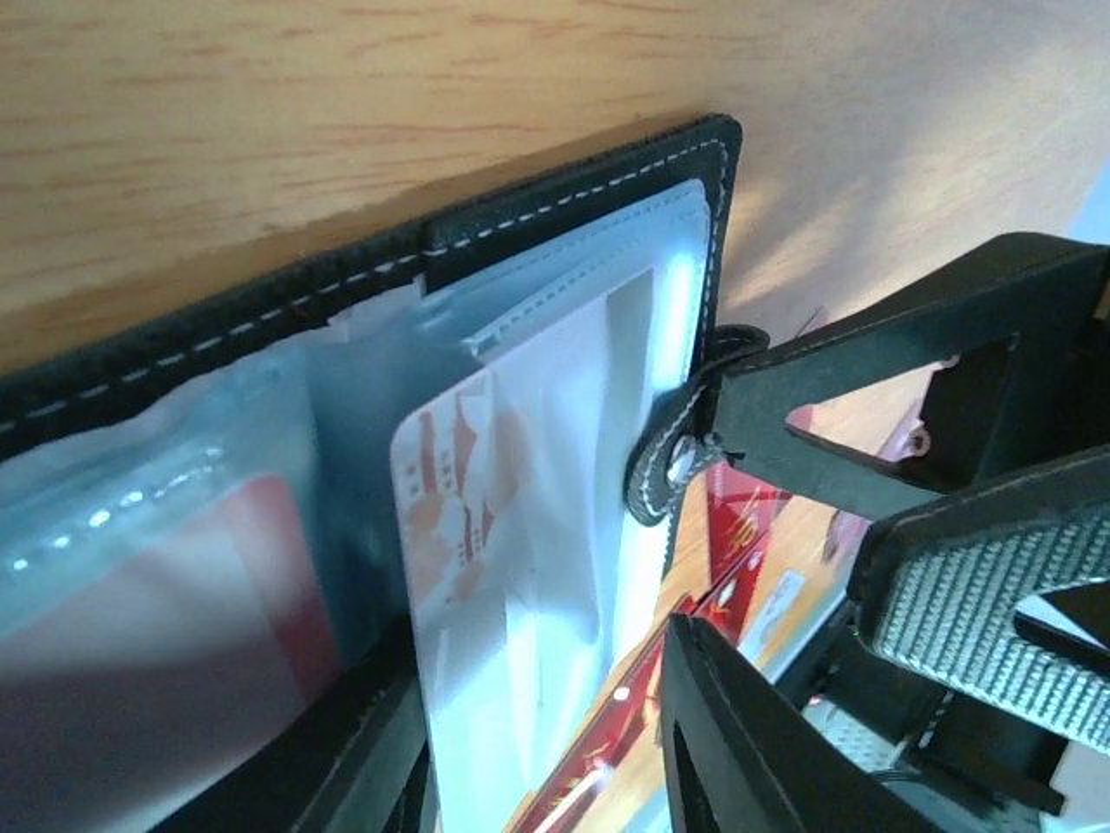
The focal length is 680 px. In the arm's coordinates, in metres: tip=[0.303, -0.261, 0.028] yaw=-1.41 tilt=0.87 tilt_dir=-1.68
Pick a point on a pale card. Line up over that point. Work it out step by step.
Pale card: at (496, 521)
Going straight down, the gripper lands at: (535, 637)
Gap right in the picture ≈ -0.005 m
Gap up in the picture ≈ 0.026 m
Picture right, in the arm's axes = (cos(yaw), sin(yaw)) = (cos(-1.41), sin(-1.41)) = (0.160, -0.987)
Picture up, in the arm's axes = (-sin(yaw), cos(yaw)) = (0.987, 0.160)
Move = gap right × picture right + gap up × picture up = -0.005 × (0.160, -0.987) + 0.026 × (0.987, 0.160) = (0.025, 0.009) m
New position = tip + move = (0.303, -0.261) + (0.025, 0.009) = (0.328, -0.252) m
Length of the move = √(0.025² + 0.009²) = 0.027 m
Lined up before moving (within 0.02 m)? 0.027 ≥ 0.02, so no
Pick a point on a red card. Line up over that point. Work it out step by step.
Red card: at (224, 556)
Going straight down, the gripper lands at: (535, 637)
Gap right in the picture ≈ -0.031 m
Gap up in the picture ≈ 0.035 m
Picture right, in the arm's axes = (cos(yaw), sin(yaw)) = (cos(-1.41), sin(-1.41)) = (0.160, -0.987)
Picture up, in the arm's axes = (-sin(yaw), cos(yaw)) = (0.987, 0.160)
Move = gap right × picture right + gap up × picture up = -0.031 × (0.160, -0.987) + 0.035 × (0.987, 0.160) = (0.030, 0.036) m
New position = tip + move = (0.303, -0.261) + (0.030, 0.036) = (0.333, -0.225) m
Length of the move = √(0.030² + 0.036²) = 0.047 m
Lined up before moving (within 0.02 m)? 0.047 ≥ 0.02, so no
